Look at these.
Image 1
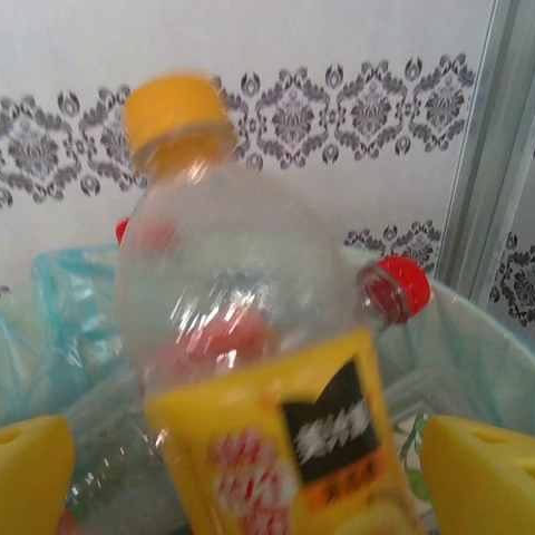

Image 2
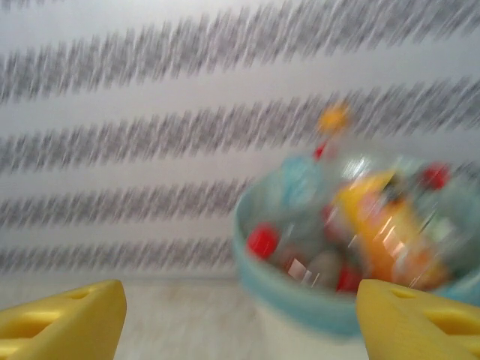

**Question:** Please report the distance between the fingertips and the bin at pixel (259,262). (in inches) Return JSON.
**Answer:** {"estimate_in": 6.9}

